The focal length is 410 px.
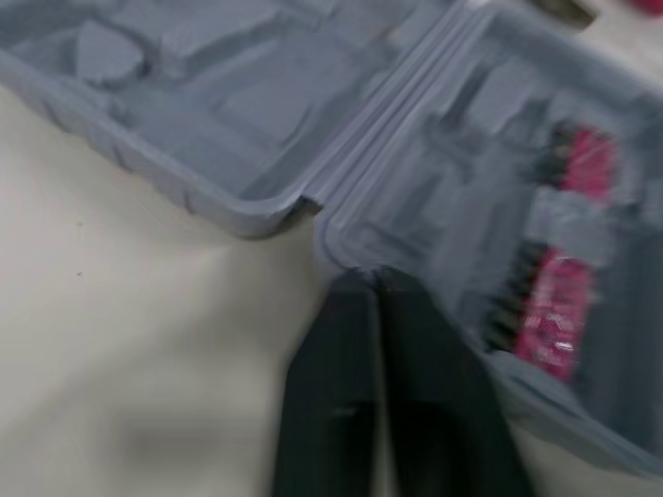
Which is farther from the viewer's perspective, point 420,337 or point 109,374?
point 109,374

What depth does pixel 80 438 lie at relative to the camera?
0.098 metres

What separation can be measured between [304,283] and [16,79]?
0.111 metres

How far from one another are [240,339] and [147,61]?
112mm

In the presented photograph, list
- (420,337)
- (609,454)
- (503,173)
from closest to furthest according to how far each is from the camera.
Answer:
1. (420,337)
2. (609,454)
3. (503,173)

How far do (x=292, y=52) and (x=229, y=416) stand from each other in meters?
0.147

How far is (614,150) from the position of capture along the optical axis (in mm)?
182

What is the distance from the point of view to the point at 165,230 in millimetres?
129

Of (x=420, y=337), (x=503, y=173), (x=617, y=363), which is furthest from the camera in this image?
(x=503, y=173)

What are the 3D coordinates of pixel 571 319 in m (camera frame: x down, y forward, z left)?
(0.021, 0.126, -0.073)

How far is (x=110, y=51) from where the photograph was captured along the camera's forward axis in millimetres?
145

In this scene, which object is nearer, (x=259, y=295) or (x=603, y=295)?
(x=259, y=295)

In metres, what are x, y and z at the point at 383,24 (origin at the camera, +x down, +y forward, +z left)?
(-0.109, 0.196, -0.023)

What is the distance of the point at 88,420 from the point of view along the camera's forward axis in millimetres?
100

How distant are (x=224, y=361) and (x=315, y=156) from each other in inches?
2.74

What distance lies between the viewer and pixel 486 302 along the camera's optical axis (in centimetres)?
13.3

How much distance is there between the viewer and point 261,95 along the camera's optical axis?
0.160 metres

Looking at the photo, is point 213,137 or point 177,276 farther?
point 213,137

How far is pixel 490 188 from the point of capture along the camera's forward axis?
161mm

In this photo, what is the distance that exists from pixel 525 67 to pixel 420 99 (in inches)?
3.30

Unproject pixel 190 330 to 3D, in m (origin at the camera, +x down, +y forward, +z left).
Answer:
(0.023, 0.117, 0.041)

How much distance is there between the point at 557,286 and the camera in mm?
132

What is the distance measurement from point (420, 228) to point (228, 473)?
94 mm
